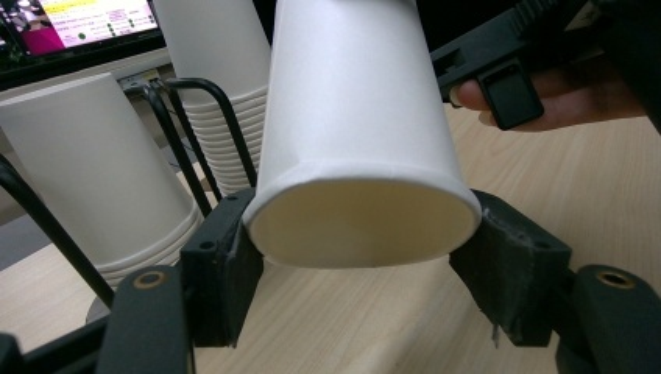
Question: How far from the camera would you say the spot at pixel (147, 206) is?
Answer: 0.183m

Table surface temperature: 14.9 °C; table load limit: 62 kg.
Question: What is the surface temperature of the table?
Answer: The table's surface temperature is 14.9 °C.

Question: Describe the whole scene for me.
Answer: A black gripper holds an upside-down white paper cup above a light wood-grain table. More white cups are stacked upside down in a black wire rack on the left, and part of a lit screen shows at the top left. On the right, a hand is holding a black object.

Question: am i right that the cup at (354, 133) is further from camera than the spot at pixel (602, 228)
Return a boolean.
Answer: false

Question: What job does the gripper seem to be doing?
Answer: Handling a paper cup

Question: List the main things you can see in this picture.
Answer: White paper cups, black wire rack, black gripper, table, screen, hand, black object

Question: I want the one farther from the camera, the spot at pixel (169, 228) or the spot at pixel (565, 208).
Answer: the spot at pixel (565, 208)

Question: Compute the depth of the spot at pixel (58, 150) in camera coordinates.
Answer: 0.157m

